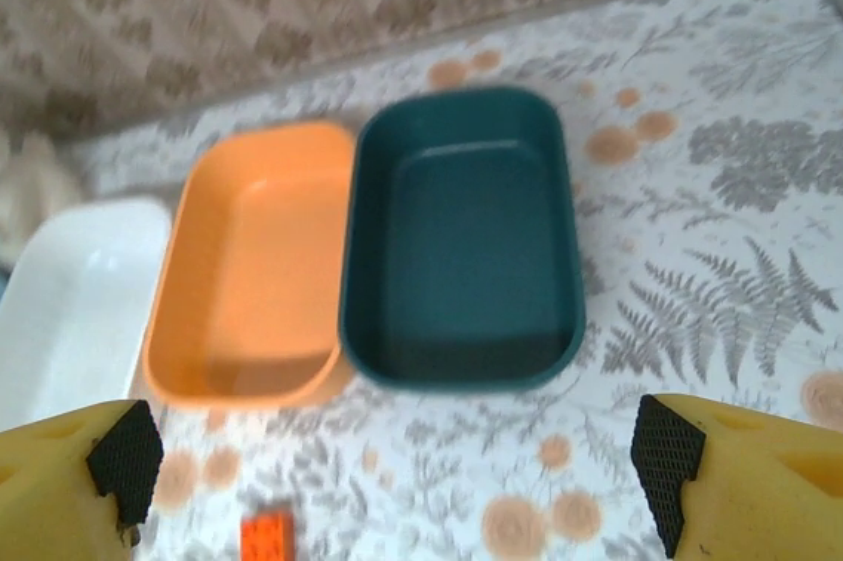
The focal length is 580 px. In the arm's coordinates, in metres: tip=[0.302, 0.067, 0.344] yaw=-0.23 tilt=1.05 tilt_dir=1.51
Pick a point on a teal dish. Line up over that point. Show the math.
Teal dish: pixel (467, 244)
Going straight down, the gripper lands at: (545, 540)
Offset right in the image ≈ -0.029 m
Offset up in the image ≈ 0.212 m
Image right, in the arm's axes = (cos(yaw), sin(yaw)) = (cos(-0.23), sin(-0.23)) = (0.974, -0.228)
Image up, in the arm's axes = (-sin(yaw), cos(yaw)) = (0.228, 0.974)
Move = offset right × image right + offset up × image up = -0.029 × (0.974, -0.228) + 0.212 × (0.228, 0.974) = (0.020, 0.213) m
Goal = tip + move = (0.302, 0.067) + (0.020, 0.213) = (0.322, 0.280) m
Length of the move = √(0.020² + 0.213²) = 0.214 m
Lined up before the move (within 0.02 m)? 0.214 ≥ 0.02, so no
